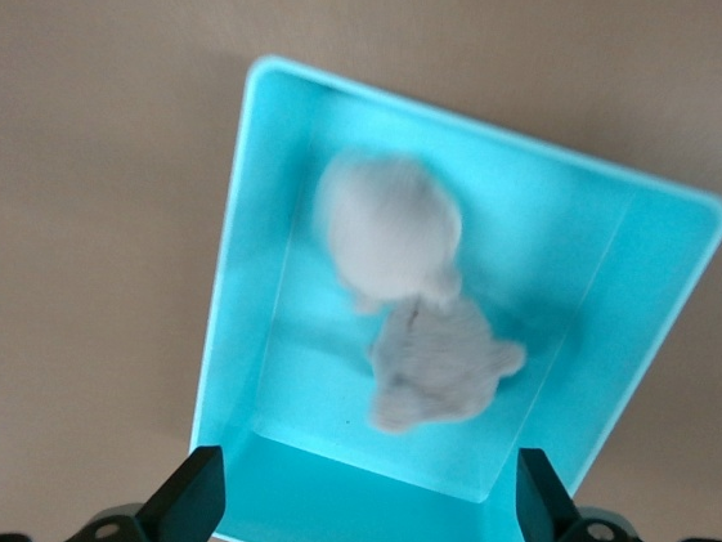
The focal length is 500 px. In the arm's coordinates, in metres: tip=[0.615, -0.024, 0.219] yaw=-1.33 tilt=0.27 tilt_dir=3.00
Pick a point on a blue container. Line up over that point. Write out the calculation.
Blue container: pixel (584, 254)
Where the gripper would land: (412, 295)
Offset right in the image ≈ 0.118 m
Offset up in the image ≈ 0.018 m
Image right, in the arm's axes = (cos(yaw), sin(yaw)) = (cos(-1.33), sin(-1.33)) = (0.238, -0.971)
Image up, in the arm's axes = (-sin(yaw), cos(yaw)) = (0.971, 0.238)
Move = offset right × image right + offset up × image up = 0.118 × (0.238, -0.971) + 0.018 × (0.971, 0.238) = (0.046, -0.110) m
Target = tip + move = (0.615, -0.024) + (0.046, -0.110) = (0.661, -0.134) m
Length of the move = √(0.046² + (-0.110)²) = 0.119 m
Lined up before the move (within 0.02 m)? 0.119 ≥ 0.02, so no
